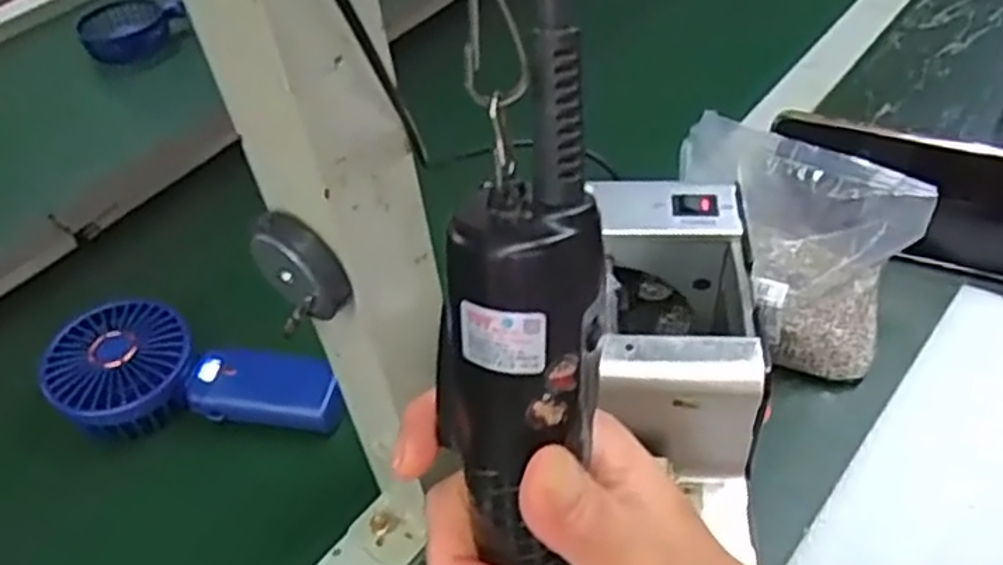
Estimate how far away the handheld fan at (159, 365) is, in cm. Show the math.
Edges: (38, 371), (329, 365)
Actual span ≈ 17.6 cm
Span in pixels = √((329 - 38)² + (371 - 365)²) = 291 px
Focal length ≈ 830 px
Depth = focal length × actual span / span in pixels = 830 × 17.6 / 291 = 50.2 cm
